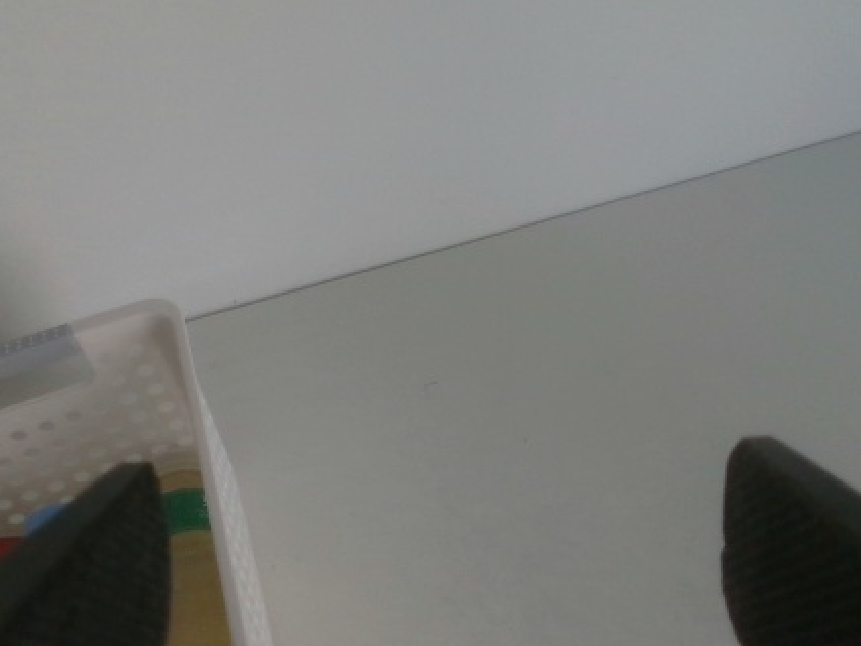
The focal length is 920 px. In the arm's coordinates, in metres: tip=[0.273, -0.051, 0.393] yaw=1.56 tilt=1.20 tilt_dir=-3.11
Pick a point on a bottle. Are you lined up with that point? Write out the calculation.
Bottle: at (195, 606)
Where the gripper would land if it went straight down: below the picture
Error right in the picture ≈ -0.163 m
Error up in the picture ≈ 0.162 m
Picture right, in the arm's axes = (cos(yaw), sin(yaw)) = (cos(1.56), sin(1.56)) = (0.011, 1.000)
Picture up, in the arm's axes = (-sin(yaw), cos(yaw)) = (-1.000, 0.011)
Move = error right * picture right + error up * picture up = -0.163 * (0.011, 1.000) + 0.162 * (-1.000, 0.011) = (-0.164, -0.161) m
Goal = tip + move = (0.273, -0.051) + (-0.164, -0.161) = (0.109, -0.212) m
Length of the move = sqrt((-0.164)^2 + (-0.161)^2) = 0.230 m
Lined up (within 0.02 m)? 0.230 >= 0.02, so no
